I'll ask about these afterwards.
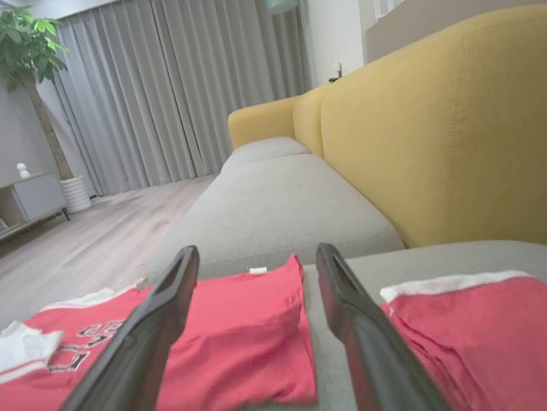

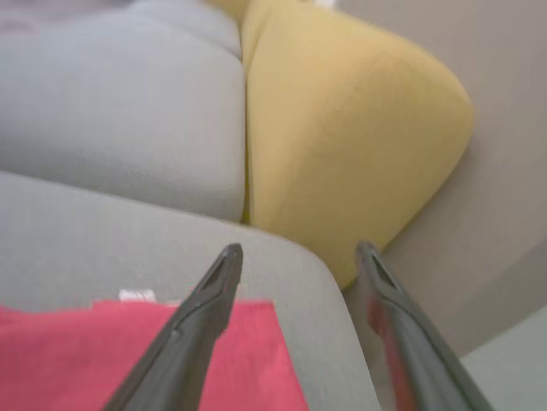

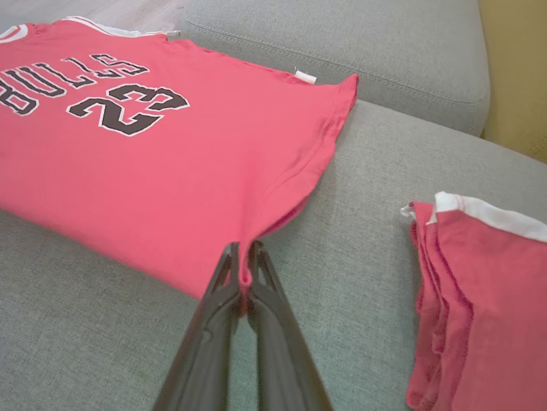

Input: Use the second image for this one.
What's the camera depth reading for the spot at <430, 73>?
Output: Roughly 0.418 meters.
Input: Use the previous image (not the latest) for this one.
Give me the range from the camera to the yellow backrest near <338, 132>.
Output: Approximately 0.442 meters.
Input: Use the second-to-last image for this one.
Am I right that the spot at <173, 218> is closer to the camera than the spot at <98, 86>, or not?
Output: yes
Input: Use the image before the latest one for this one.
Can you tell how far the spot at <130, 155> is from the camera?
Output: Estimated at 0.476 meters.
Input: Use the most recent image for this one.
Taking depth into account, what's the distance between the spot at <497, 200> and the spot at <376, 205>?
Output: Looks like 0.127 meters.
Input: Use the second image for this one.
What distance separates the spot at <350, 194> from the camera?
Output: The spot at <350, 194> sits about 0.515 meters away.
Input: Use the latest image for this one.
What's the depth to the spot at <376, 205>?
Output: About 0.239 meters.
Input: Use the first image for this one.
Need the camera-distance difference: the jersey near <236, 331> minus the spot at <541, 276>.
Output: That's about -0.086 meters.
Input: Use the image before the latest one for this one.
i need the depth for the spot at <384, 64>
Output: Close to 0.401 meters.
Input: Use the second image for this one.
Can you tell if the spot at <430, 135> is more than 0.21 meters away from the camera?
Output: yes
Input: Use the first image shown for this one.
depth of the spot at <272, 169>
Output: Close to 1.227 meters.
